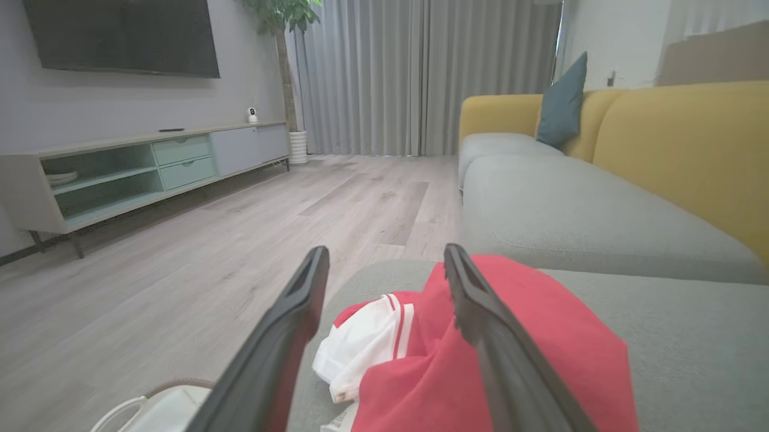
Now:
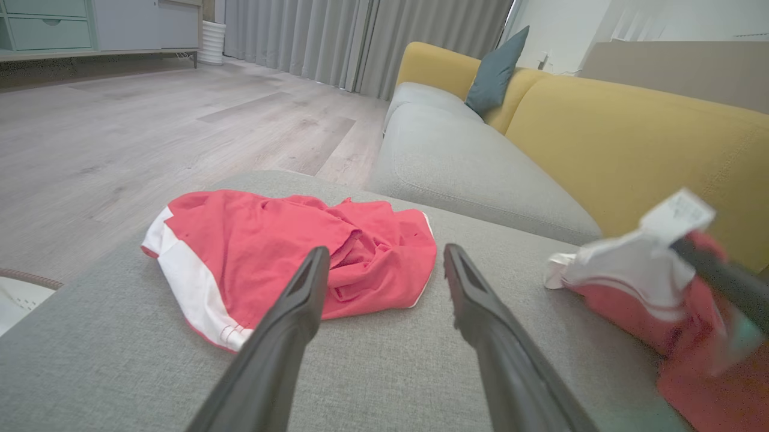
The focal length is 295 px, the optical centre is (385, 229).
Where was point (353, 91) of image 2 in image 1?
[419, 155]
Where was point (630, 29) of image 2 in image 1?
[704, 20]
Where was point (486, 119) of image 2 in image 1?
[566, 150]
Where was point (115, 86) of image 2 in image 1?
[234, 201]
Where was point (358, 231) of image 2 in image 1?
hidden
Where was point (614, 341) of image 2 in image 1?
out of view
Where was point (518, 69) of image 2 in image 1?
[587, 94]
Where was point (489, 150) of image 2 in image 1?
[585, 188]
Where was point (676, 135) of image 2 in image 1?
out of view
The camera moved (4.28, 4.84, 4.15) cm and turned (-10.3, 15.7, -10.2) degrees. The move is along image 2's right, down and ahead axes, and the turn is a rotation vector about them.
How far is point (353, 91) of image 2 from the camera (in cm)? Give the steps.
Same point in image 1: (419, 155)
Lens distortion: small
With the camera's turn undone = (419, 155) rotated by (10.3, -15.7, 10.2) degrees = (356, 96)
Shift in y = 96 - 91 = 5 px, too small to triangulate
Estimated depth ≈ 342.2 cm
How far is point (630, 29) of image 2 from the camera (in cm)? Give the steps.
Same point in image 1: (704, 20)
Lens distortion: too large to triangulate
Estimated depth ≈ 141.5 cm
